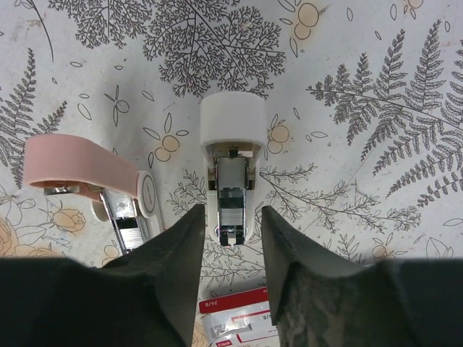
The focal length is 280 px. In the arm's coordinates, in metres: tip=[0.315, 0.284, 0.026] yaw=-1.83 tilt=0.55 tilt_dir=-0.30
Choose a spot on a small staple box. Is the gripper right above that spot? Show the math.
Small staple box: at (236, 319)
Spot straight below the gripper: (232, 208)
Gap right in the picture ≈ 0.002 m
Gap up in the picture ≈ -0.079 m
Picture right, in the arm's axes = (cos(yaw), sin(yaw)) = (cos(-1.83), sin(-1.83)) = (-0.256, -0.967)
Picture up, in the arm's axes = (-sin(yaw), cos(yaw)) = (0.967, -0.256)
Move = gap right × picture right + gap up × picture up = 0.002 × (-0.256, -0.967) + (-0.079) × (0.967, -0.256) = (-0.077, 0.018) m
New position = tip + move = (0.315, 0.284) + (-0.077, 0.018) = (0.238, 0.302) m
Length of the move = √((-0.077)² + 0.018²) = 0.079 m
Lined up (within 0.02 m)? 0.079 ≥ 0.02, so no
